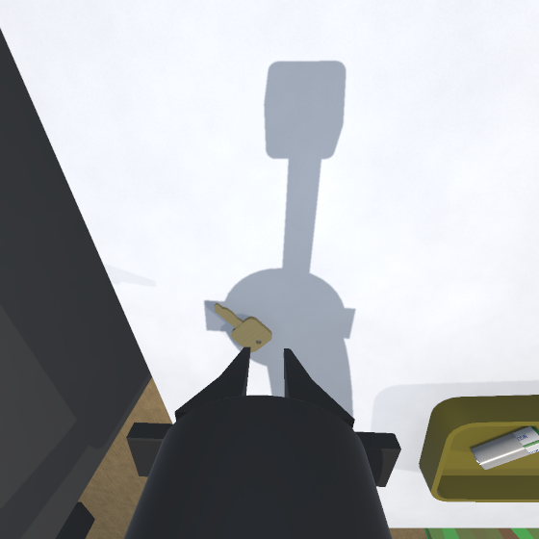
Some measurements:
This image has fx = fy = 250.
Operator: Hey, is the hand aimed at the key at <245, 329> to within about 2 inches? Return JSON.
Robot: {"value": true}
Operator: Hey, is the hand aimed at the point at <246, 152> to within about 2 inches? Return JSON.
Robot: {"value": false}
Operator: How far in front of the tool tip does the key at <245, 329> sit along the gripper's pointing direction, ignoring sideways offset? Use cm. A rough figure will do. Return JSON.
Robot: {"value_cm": 3}
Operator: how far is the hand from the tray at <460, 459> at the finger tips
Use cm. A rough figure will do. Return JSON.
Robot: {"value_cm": 22}
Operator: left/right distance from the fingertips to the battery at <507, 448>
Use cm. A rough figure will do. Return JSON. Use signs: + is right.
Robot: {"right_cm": 19}
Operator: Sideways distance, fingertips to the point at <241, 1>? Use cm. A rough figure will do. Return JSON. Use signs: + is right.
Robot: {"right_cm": -1}
